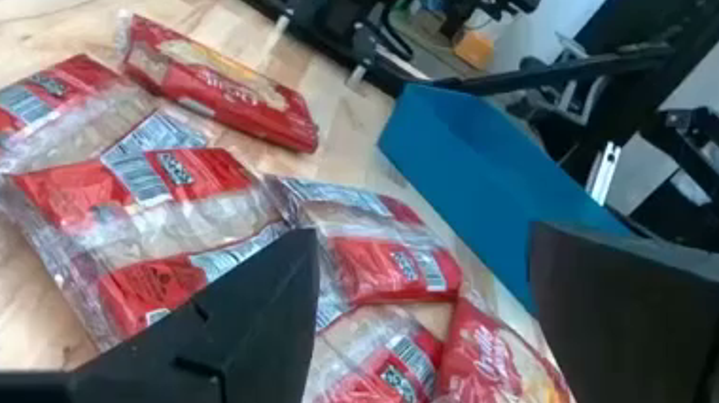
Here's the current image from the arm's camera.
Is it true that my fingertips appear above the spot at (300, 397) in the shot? yes
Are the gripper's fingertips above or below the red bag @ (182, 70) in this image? below
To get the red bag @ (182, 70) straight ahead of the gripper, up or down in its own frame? down
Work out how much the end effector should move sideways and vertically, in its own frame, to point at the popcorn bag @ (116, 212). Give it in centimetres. left by 12.6 centimetres, down by 7.3 centimetres
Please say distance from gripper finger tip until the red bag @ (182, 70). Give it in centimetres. 33.2 centimetres
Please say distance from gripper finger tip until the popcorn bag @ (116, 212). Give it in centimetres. 21.7 centimetres
